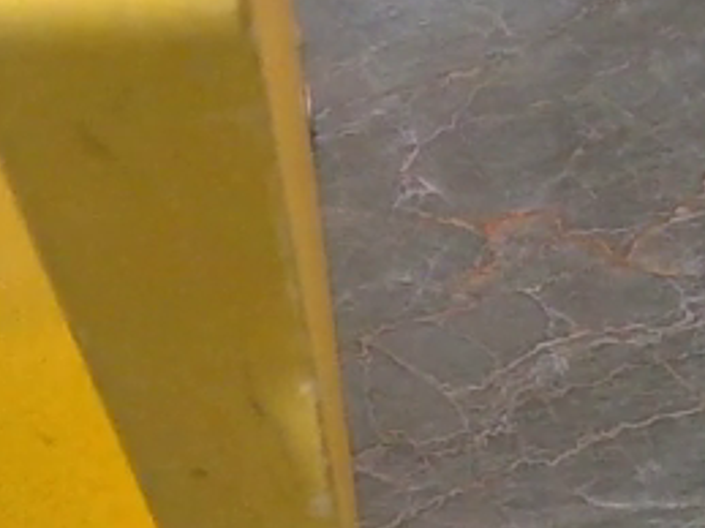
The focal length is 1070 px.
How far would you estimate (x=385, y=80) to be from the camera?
0.26 m

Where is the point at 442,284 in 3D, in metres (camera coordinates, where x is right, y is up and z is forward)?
(0.017, -0.004, 0.214)

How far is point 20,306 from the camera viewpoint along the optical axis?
7.87 inches

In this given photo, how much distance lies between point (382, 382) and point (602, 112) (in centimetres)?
8.8

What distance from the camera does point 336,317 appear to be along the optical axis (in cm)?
21.0

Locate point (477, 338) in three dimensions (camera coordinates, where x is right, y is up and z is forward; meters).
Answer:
(0.023, -0.014, 0.203)

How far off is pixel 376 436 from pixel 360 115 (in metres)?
0.09

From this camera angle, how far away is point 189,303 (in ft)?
0.18

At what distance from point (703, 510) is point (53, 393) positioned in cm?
11.2

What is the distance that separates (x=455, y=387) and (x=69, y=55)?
6.24 inches

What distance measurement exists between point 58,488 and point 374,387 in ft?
0.20

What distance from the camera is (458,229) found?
224 millimetres

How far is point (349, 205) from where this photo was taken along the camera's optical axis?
233mm

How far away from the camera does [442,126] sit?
24.8 cm

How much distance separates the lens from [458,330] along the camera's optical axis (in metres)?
0.20

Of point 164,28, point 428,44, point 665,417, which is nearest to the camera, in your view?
point 164,28

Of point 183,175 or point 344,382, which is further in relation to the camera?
point 344,382

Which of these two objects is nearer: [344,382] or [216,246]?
[216,246]

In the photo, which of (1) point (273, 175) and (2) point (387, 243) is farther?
(2) point (387, 243)

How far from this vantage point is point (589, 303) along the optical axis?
20.7 cm

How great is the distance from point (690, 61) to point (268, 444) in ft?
0.71

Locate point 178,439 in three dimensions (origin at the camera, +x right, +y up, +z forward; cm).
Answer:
(-1.0, -1.0, 6.2)

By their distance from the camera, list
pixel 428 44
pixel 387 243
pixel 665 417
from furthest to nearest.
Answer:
pixel 428 44
pixel 387 243
pixel 665 417
